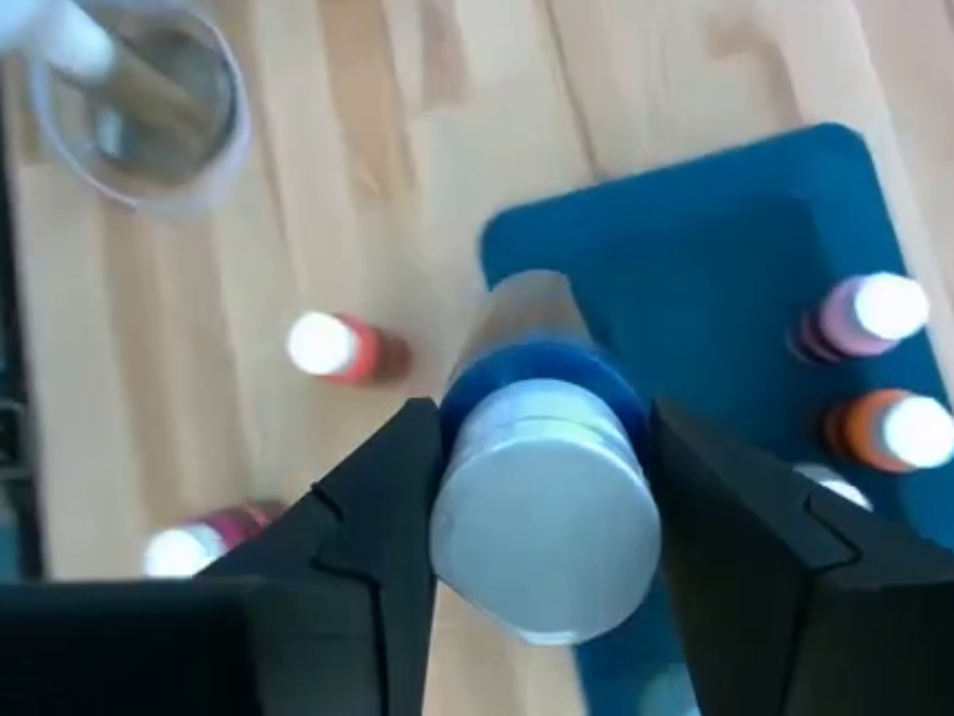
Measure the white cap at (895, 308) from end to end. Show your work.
Actual span ~ 2.9 cm
Endpoints: (853, 300), (929, 315)
Span in the image = sqrt((929 - 853)**2 + (315 - 300)**2) = 77 px
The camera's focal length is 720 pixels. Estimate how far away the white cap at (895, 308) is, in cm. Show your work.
Distance from the camera = focal length * actual span / span in the image = 720 * 2.9 / 77 = 27.1 cm
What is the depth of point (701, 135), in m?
0.41
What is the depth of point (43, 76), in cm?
48.6
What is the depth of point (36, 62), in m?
0.49
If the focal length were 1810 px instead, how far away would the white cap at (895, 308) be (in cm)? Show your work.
Distance from the camera = focal length * actual span / span in the image = 1810 * 2.9 / 77 = 68.2 cm
